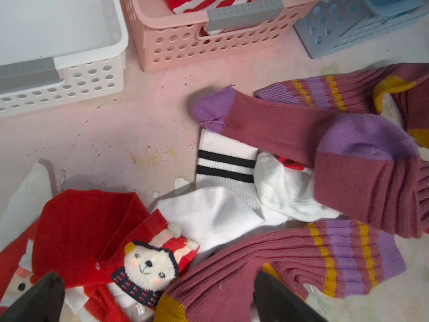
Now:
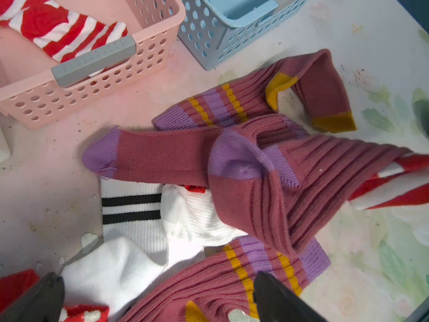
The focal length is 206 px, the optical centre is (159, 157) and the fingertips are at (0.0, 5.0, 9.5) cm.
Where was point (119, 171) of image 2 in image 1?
[227, 127]
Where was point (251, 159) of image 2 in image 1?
[379, 143]
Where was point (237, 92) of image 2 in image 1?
[340, 86]
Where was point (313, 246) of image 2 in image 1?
[392, 249]
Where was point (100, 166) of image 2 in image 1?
[210, 118]
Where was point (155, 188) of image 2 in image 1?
[249, 154]
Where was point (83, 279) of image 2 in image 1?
[177, 215]
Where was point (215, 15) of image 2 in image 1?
[359, 0]
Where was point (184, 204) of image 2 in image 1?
[282, 173]
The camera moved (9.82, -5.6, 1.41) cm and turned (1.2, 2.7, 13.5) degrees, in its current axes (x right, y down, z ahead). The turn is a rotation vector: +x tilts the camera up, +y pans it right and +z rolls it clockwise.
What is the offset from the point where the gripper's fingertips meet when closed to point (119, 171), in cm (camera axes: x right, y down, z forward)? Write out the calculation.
Same point in image 1: (227, 127)
Lens distortion: small
Corrected for the turn = (227, 127) rotated by (-1.2, -2.7, -13.5) degrees = (208, 118)
Disparity in x = 208 - 119 = 89 px
Pixels from centre = 208 - 159 = 49 px
Depth = (focal length * move right - pixels from centre * move ahead) / disparity = (206 * 9.82 - 49 * 1.41) / 89 = (2022.92 - 69.09) / 89 = 1953.83 / 89 = 22.0 cm
Right of the camera = (x - centre x) * depth / focal length = (119 - 159) * 22.0 / 206 = -4.3 cm
Down from the camera = (y - centre y) * depth / focal length = (171 - 157) * 22.0 / 206 = 1.5 cm
From the fingertips = (right, down, depth) - fingertips = (-4.3, 1.5, 22.0) - (0.0, 5.0, 9.5) = (-4.3, -3.5, 12.5) cm
Between the fingers? no
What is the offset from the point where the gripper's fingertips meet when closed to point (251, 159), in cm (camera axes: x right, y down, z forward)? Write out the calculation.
Same point in image 1: (379, 143)
Lens distortion: small
Corrected for the turn = (379, 143) rotated by (-1.2, -2.7, -13.5) degrees = (350, 101)
Disparity in x = 350 - 251 = 99 px
Pixels from centre = 350 - 159 = 191 px
Depth = (focal length * move right - pixels from centre * move ahead) / disparity = (206 * 9.82 - 191 * 1.41) / 99 = (2022.92 - 269.31) / 99 = 1753.61 / 99 = 17.7 cm
Right of the camera = (x - centre x) * depth / focal length = (251 - 159) * 17.7 / 206 = 7.9 cm
Down from the camera = (y - centre y) * depth / focal length = (159 - 157) * 17.7 / 206 = 0.2 cm
From the fingertips = (right, down, depth) - fingertips = (7.9, 0.2, 17.7) - (0.0, 5.0, 9.5) = (7.9, -4.8, 8.2) cm
Between the fingers? no
